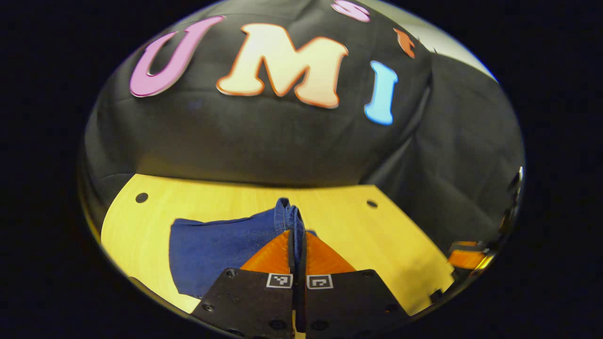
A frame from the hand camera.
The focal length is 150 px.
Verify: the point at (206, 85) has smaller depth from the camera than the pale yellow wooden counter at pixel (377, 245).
Yep
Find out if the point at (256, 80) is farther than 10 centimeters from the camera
Yep
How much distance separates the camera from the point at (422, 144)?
Somewhere near 52.1 centimeters.
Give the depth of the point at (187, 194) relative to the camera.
Somewhere near 35.4 centimeters.
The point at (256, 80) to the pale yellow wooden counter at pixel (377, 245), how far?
About 56.5 centimeters, straight-line.
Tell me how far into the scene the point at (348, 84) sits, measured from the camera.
Looks like 33.1 centimeters.
